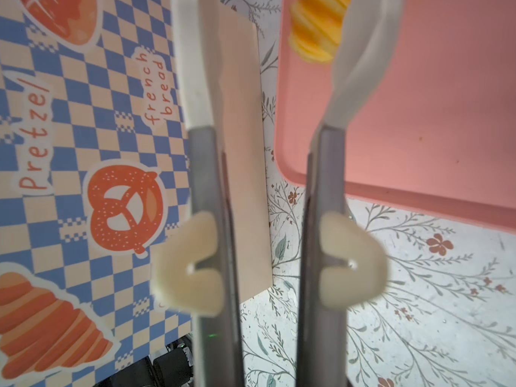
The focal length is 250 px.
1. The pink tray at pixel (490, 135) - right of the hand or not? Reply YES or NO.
YES
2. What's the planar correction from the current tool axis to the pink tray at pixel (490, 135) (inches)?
In the gripper frame, pointing the fingers straight at the pink tray at pixel (490, 135) calls for a shift of 4.9 inches to the right and 2.3 inches up.
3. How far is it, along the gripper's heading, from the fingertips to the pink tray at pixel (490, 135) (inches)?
The pink tray at pixel (490, 135) is 3.2 inches ahead.
